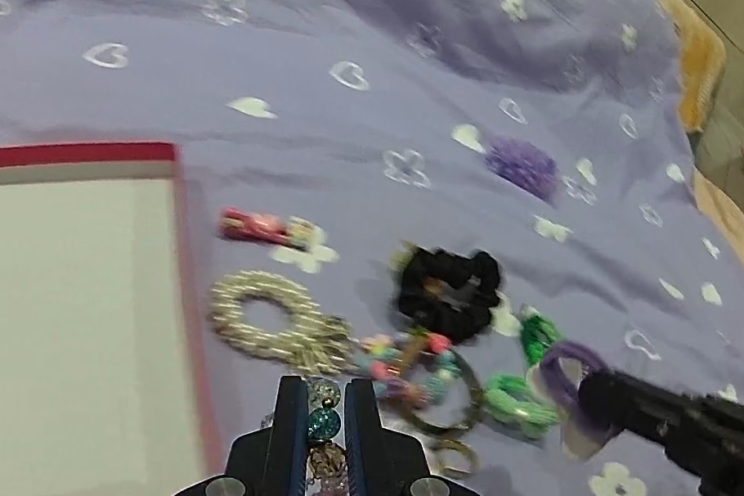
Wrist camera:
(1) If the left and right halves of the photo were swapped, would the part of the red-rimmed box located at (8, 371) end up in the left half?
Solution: no
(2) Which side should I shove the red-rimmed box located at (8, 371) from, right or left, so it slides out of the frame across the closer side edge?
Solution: right
